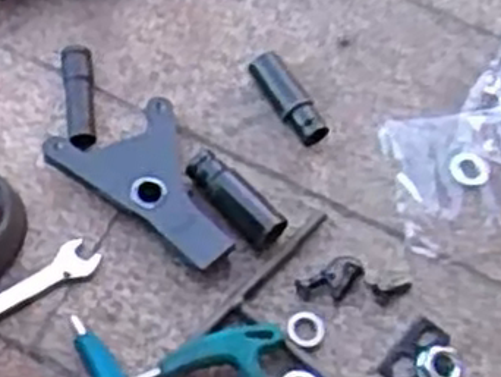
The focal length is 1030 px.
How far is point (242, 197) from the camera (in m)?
0.714
